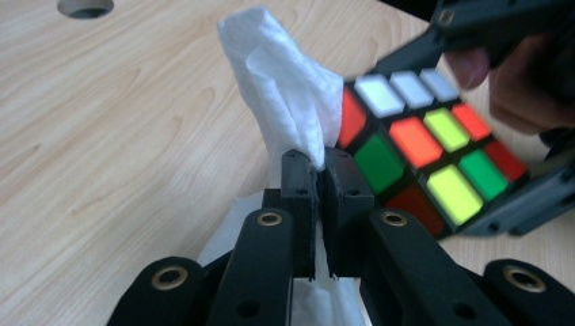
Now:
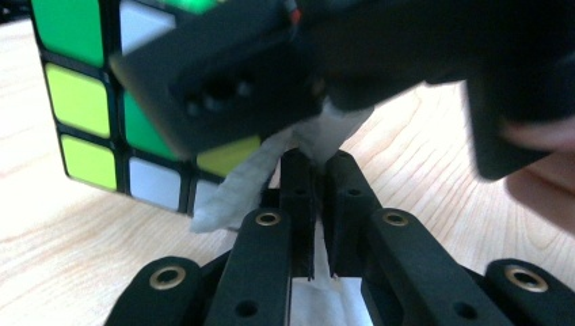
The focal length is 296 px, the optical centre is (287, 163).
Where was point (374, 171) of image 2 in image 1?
hidden
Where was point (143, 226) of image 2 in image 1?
[198, 173]
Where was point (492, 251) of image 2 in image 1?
hidden
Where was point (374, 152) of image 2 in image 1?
hidden
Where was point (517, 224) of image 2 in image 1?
hidden
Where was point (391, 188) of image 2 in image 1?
hidden
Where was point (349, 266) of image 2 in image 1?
on the gripper
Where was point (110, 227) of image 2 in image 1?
[173, 178]
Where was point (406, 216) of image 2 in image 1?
on the gripper
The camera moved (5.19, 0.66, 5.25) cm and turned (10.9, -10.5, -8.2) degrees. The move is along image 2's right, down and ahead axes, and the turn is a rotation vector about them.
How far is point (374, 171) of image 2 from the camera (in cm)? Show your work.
In image 1: hidden, so can't triangulate
Depth ≈ 20.9 cm
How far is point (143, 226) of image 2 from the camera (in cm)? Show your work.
In image 1: (198, 173)
Lens distortion: small
Corrected for the turn = (198, 173) rotated by (-10.9, 10.5, 8.2) degrees = (249, 220)
Shift in x = 249 - 143 = 106 px
Pixels from centre = 249 - 287 = -38 px
Depth = (focal length · move right - pixels from centre · move ahead) / shift = (296 · 5.19 - (-38) · 5.25) / 106 = (1536.24 - (-199.5)) / 106 = 1735.74 / 106 = 16.4 cm
